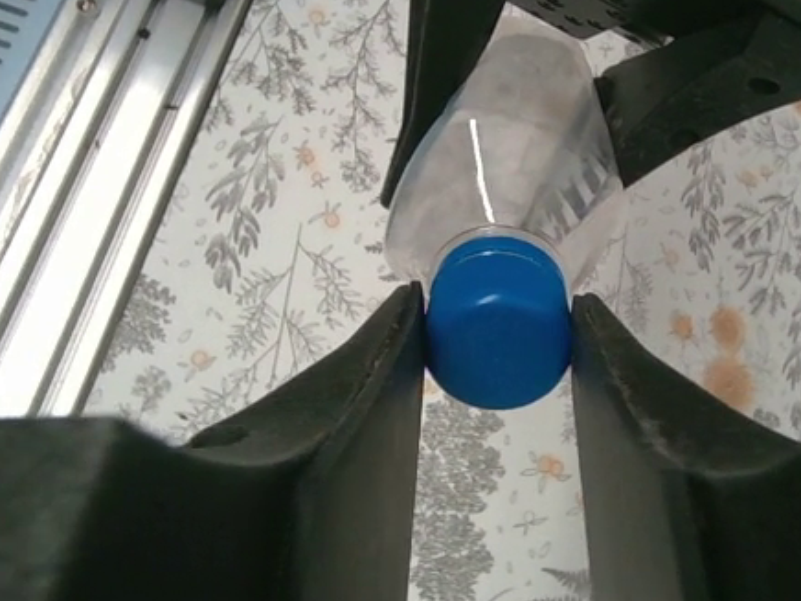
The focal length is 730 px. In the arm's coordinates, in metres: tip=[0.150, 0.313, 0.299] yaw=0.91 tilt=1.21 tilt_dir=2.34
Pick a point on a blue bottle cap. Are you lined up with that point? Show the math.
Blue bottle cap: pixel (498, 322)
Spot straight below the gripper: (500, 308)
Offset right in the image ≈ -0.004 m
Offset up in the image ≈ -0.004 m
Image right, in the arm's axes = (cos(yaw), sin(yaw)) = (cos(0.91), sin(0.91)) = (0.614, 0.790)
Image up, in the arm's axes = (-sin(yaw), cos(yaw)) = (-0.790, 0.614)
Move = offset right × image right + offset up × image up = -0.004 × (0.614, 0.790) + (-0.004) × (-0.790, 0.614) = (0.001, -0.006) m
Goal = tip + move = (0.150, 0.313) + (0.001, -0.006) = (0.151, 0.307) m
Distance to move = √(0.001² + (-0.006)²) = 0.006 m
Lined up (within 0.02 m)? 0.006 < 0.02, so yes
